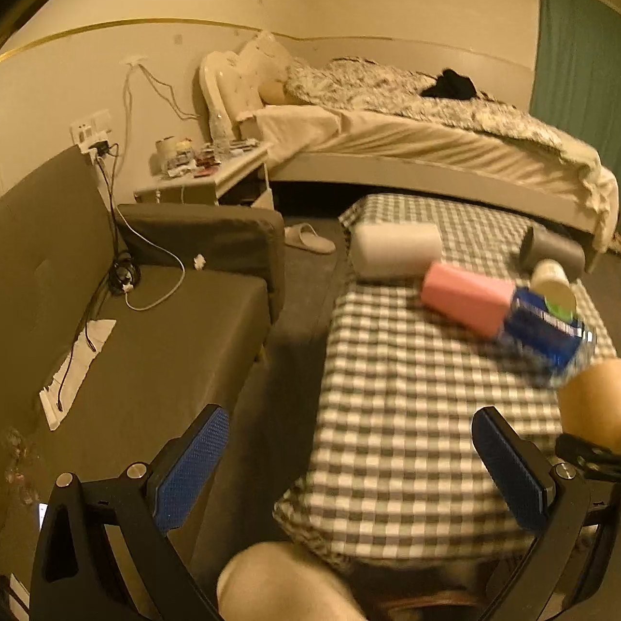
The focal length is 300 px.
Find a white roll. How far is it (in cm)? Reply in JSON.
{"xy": [395, 249], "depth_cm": 32.8}
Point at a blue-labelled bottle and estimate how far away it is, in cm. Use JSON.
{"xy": [549, 331], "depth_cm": 24.6}
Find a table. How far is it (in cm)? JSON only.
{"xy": [399, 428], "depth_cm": 24.1}
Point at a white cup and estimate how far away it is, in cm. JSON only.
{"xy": [554, 283], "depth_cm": 28.6}
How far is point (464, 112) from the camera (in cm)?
99.4
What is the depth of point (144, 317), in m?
0.586
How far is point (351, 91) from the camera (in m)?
1.163
